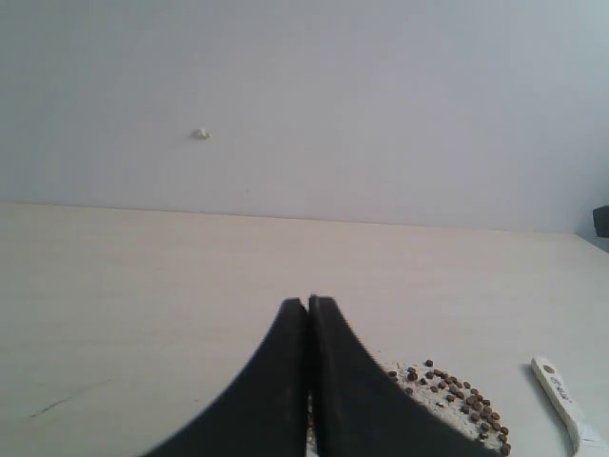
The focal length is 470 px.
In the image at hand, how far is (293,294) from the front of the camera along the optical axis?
0.572m

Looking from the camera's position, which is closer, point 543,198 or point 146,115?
point 146,115

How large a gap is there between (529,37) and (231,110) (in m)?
0.473

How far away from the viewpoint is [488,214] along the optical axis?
0.905 meters

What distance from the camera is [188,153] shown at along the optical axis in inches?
26.24

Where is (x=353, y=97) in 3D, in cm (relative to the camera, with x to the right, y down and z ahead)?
(7.5, -16.2, 69.6)

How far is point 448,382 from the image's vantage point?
0.487m

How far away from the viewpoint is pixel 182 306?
0.505m

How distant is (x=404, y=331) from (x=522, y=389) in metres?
0.134

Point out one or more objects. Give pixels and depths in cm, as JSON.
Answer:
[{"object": "brush handle", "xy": [561, 395], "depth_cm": 51.1}, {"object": "beans", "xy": [456, 390], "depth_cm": 47.7}]

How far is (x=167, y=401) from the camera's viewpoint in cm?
38.9

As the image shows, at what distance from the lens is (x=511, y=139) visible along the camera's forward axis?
0.824 meters

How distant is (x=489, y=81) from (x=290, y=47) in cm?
33.5

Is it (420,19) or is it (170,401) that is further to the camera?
(420,19)

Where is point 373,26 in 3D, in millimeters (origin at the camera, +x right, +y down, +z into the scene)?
(98, -250, 651)

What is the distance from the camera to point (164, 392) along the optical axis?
0.396m

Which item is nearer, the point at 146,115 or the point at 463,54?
the point at 146,115

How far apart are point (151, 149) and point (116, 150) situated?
4.5 centimetres
